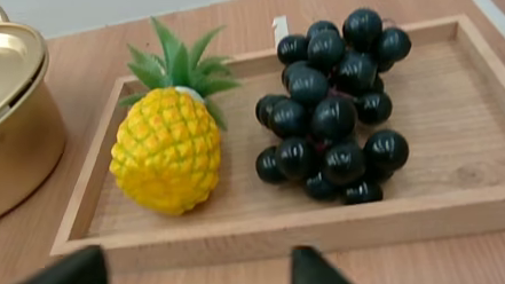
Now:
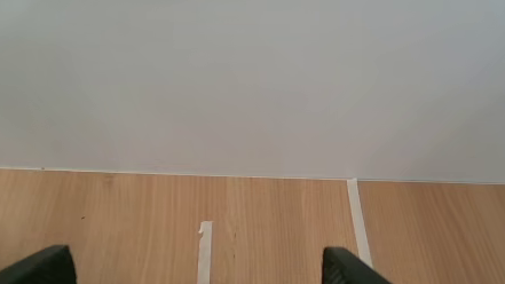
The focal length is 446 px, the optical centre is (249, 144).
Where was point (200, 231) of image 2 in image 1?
[274, 25]
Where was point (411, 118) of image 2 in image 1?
out of view
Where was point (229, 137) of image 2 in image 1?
out of view
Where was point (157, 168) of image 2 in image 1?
out of view
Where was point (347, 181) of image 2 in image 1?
out of view
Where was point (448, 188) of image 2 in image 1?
out of view
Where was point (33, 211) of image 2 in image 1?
[99, 52]
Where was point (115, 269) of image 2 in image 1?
hidden
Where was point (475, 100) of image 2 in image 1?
out of view
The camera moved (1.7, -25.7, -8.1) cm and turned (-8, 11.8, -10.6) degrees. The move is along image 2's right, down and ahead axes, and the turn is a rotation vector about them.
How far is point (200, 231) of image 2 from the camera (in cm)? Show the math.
In image 1: (274, 25)
Lens distortion: small
Corrected for the turn = (274, 25) rotated by (8, -11.8, 10.6) degrees = (210, -47)
Shift in y = -47 - 231 = -278 px
Pixels from centre = -47 - 144 = -191 px
Depth = (focal length · move down - pixels from centre · move ahead) / shift = (446 · (-25.7) - (-191) · (-8.1)) / (-278) = (-11462.2 - 1547.1) / (-278) = -13009.3 / (-278) = 46.8 cm
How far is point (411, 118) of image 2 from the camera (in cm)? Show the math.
In image 1: out of view, so can't triangulate
Depth by eye ≈ 43.3 cm
